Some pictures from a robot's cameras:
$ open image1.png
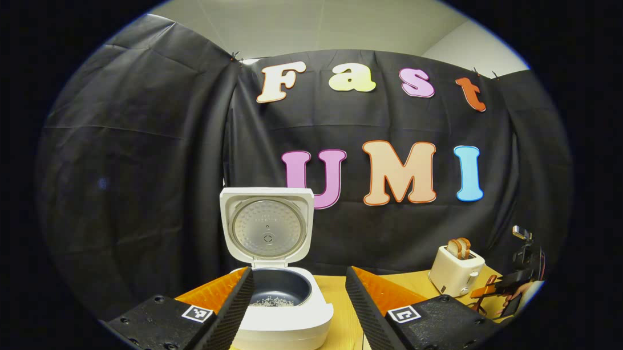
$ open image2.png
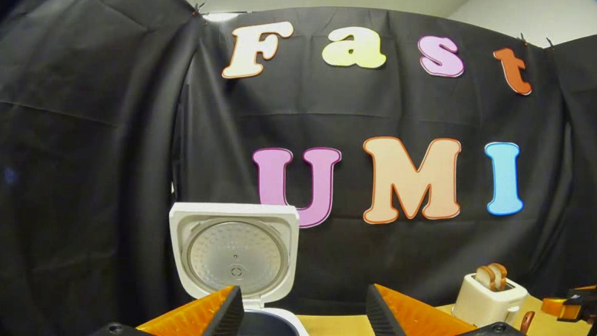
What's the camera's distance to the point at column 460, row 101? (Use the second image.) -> 68.5 centimeters
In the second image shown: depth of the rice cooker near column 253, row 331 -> 43.1 centimeters
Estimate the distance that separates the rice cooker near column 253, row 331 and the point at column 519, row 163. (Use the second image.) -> 99.6 centimeters
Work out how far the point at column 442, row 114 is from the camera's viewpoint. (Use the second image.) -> 69.5 centimeters
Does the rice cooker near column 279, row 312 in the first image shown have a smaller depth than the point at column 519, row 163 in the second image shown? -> yes
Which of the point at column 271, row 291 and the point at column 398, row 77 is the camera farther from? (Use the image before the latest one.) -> the point at column 398, row 77
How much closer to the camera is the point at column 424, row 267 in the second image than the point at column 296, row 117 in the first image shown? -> 17.0 centimeters
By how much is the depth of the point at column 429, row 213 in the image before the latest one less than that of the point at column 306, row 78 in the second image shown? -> 17.4 centimeters
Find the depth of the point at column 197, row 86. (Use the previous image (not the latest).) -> 61.4 centimeters
